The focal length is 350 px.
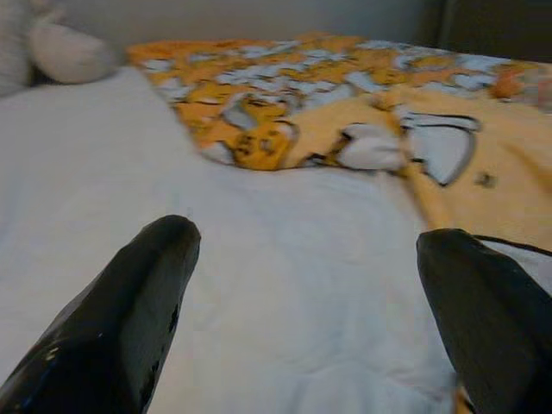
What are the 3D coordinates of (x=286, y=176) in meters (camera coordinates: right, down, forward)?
(0.009, -0.041, 0.465)

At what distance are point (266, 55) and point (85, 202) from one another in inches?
29.56

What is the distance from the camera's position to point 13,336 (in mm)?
287

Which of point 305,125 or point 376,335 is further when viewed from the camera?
point 305,125

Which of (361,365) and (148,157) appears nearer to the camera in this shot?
(361,365)

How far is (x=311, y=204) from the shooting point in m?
0.411

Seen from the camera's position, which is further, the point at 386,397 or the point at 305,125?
the point at 305,125

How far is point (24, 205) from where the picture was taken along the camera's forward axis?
448mm

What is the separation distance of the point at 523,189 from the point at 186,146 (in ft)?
1.507

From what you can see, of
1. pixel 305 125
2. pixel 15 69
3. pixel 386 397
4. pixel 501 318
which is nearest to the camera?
pixel 501 318

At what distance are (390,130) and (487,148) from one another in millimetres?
113

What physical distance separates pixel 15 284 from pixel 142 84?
675 mm

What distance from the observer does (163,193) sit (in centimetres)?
45.4

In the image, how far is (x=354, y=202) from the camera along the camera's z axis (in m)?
0.408

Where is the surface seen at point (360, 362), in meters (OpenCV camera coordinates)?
(0.064, 0.123, 0.279)

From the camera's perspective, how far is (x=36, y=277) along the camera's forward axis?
0.340 metres

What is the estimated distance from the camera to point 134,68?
39.84 inches

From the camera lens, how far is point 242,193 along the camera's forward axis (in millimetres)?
442

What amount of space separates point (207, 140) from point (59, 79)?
672mm

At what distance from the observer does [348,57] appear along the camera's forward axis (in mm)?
960

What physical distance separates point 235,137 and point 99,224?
8.71 inches

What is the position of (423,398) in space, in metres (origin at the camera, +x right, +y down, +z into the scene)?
(0.112, 0.149, 0.274)

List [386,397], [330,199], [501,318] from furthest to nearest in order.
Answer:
1. [330,199]
2. [386,397]
3. [501,318]
